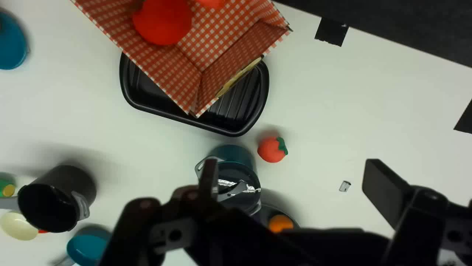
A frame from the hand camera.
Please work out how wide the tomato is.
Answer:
54mm.
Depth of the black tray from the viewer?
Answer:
480mm.
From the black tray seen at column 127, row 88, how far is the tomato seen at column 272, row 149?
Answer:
284mm.
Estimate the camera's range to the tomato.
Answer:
506mm.
